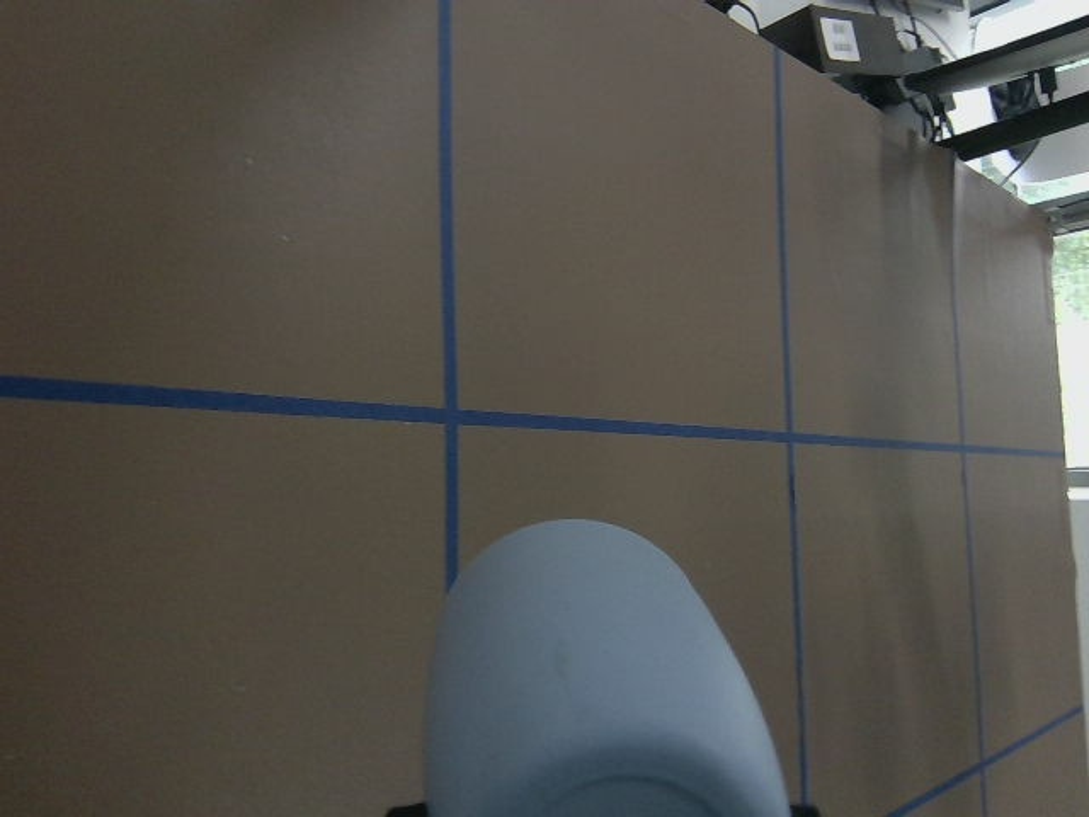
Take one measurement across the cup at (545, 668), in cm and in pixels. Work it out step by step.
Physical span ≈ 6.6 cm
Edges: (433, 668), (741, 668)
Apparent span = 741 - 433 = 308 px
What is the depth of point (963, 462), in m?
0.998
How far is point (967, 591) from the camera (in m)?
0.984
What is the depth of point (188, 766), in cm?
40.5
